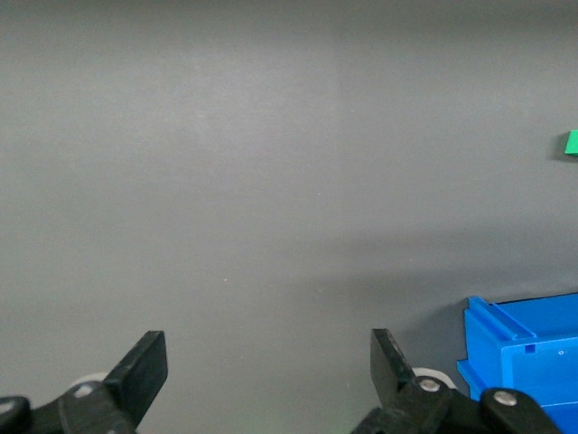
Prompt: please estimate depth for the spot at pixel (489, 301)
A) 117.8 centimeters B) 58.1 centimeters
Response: B)

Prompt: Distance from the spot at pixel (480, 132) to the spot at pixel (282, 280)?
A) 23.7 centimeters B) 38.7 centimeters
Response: B)

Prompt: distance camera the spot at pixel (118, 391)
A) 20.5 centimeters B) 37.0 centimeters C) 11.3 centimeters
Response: C)

